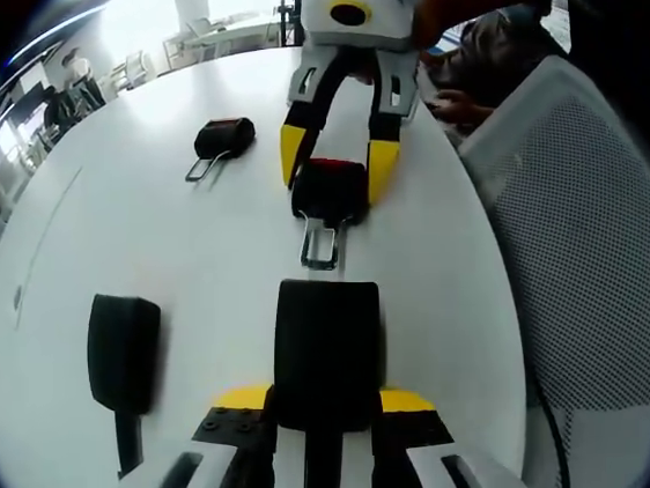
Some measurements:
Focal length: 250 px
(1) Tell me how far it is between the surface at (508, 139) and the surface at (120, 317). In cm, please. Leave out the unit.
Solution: 35.0
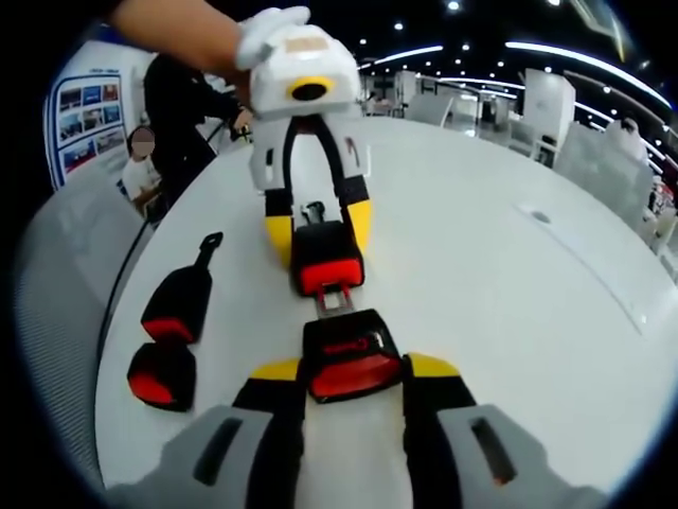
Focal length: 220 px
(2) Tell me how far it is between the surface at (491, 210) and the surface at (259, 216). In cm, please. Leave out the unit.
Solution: 32.4
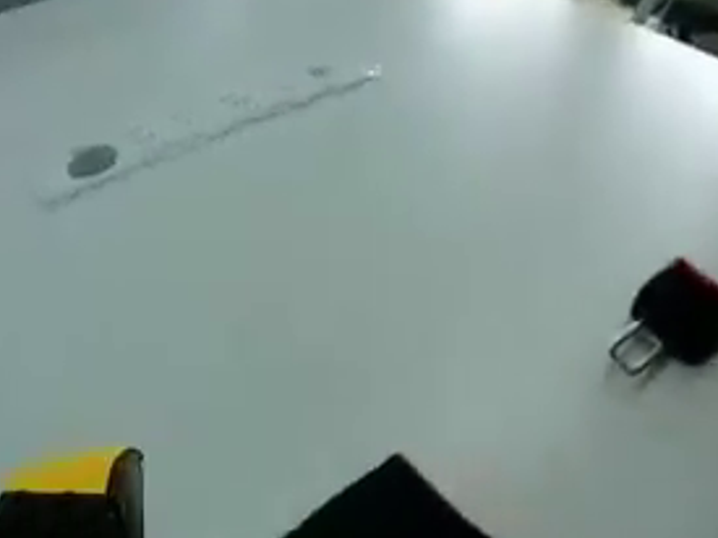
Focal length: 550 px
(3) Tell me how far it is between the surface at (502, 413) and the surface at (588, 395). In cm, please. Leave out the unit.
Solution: 4.6
